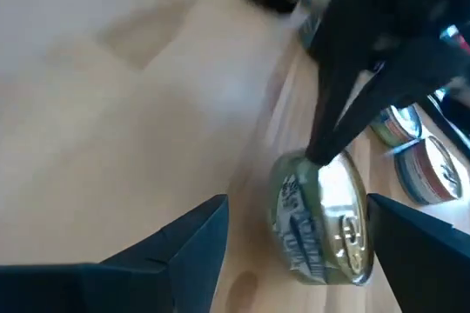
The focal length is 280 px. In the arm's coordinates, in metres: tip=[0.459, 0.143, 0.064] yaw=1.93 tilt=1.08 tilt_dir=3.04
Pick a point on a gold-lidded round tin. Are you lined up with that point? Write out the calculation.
Gold-lidded round tin: pixel (318, 194)
Spot straight below the gripper: (210, 244)
Gap right in the picture ≈ 0.020 m
Gap up in the picture ≈ 0.015 m
Picture right, in the arm's axes = (cos(yaw), sin(yaw)) = (cos(1.93), sin(1.93)) = (-0.352, 0.936)
Picture up, in the arm's axes = (-sin(yaw), cos(yaw)) = (-0.936, -0.352)
Move = gap right × picture right + gap up × picture up = 0.020 × (-0.352, 0.936) + 0.015 × (-0.936, -0.352) = (-0.021, 0.013) m
Target = tip + move = (0.459, 0.143) + (-0.021, 0.013) = (0.438, 0.156) m
Length of the move = √((-0.021)² + 0.013²) = 0.025 m
Lined up (within 0.02 m)? 0.025 ≥ 0.02, so no
